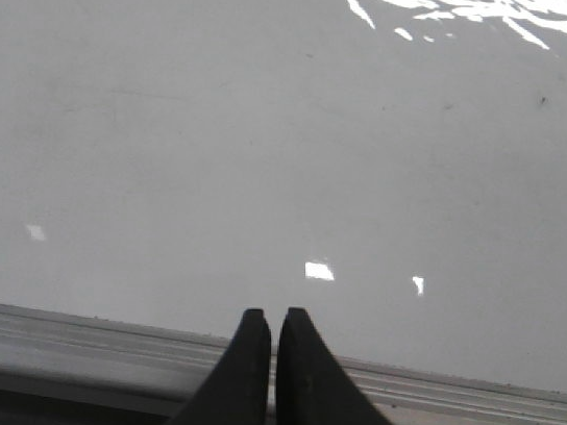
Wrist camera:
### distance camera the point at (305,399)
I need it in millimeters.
It's about 79 mm away.

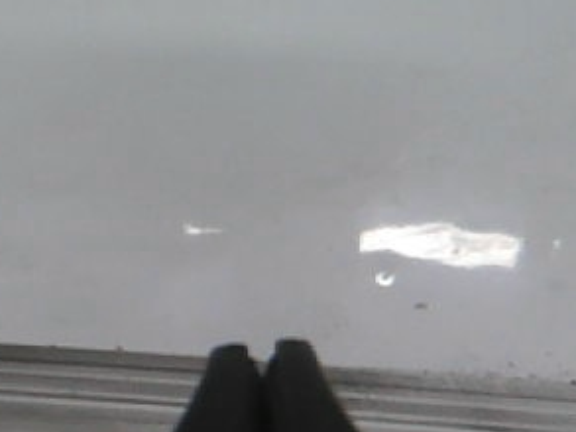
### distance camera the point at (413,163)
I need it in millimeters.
It's about 170 mm away.

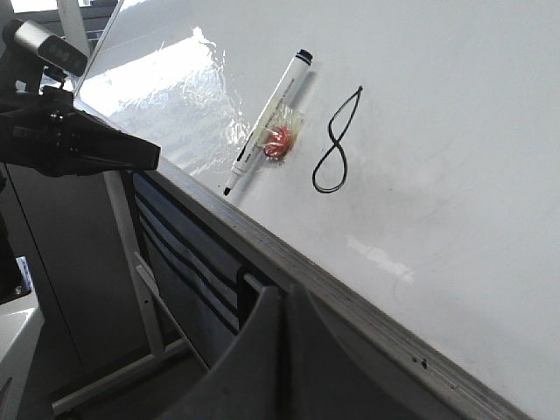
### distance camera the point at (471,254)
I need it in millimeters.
It's about 233 mm away.

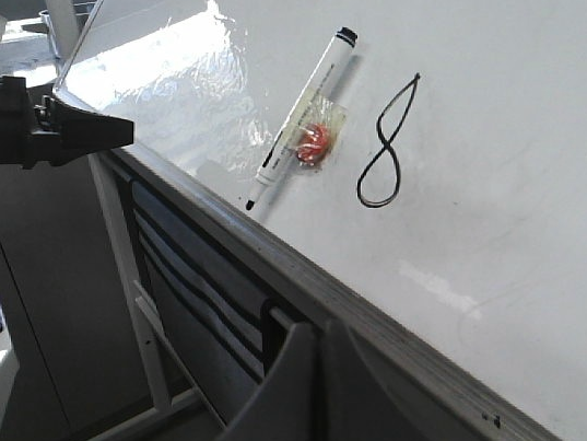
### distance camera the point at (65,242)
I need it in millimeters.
It's about 1093 mm away.

